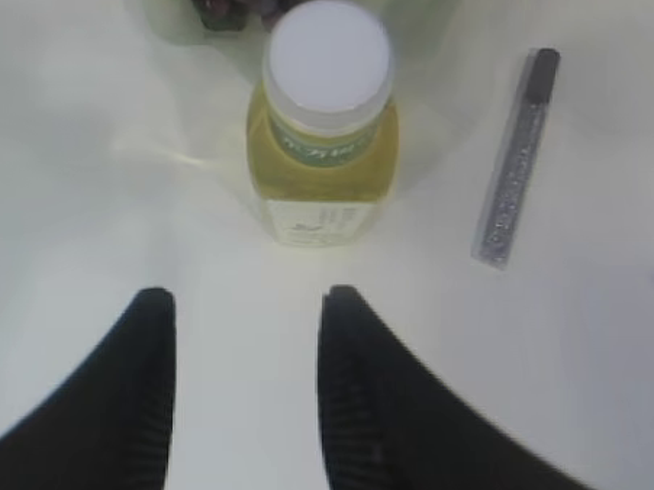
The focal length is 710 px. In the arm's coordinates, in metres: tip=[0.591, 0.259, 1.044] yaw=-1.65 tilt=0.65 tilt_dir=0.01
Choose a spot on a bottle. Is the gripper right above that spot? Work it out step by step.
Bottle: at (324, 125)
Where the gripper would land: (273, 350)
Gap right in the picture ≈ 0.020 m
Gap up in the picture ≈ 0.066 m
Picture right, in the arm's axes = (cos(yaw), sin(yaw)) = (cos(-1.65), sin(-1.65)) = (-0.079, -0.997)
Picture up, in the arm's axes = (-sin(yaw), cos(yaw)) = (0.997, -0.079)
Move = gap right × picture right + gap up × picture up = 0.020 × (-0.079, -0.997) + 0.066 × (0.997, -0.079) = (0.064, -0.025) m
Target = tip + move = (0.591, 0.259) + (0.064, -0.025) = (0.655, 0.234) m
Distance to move = √(0.064² + (-0.025)²) = 0.069 m
Lined up (within 0.02 m)? 0.069 ≥ 0.02, so no
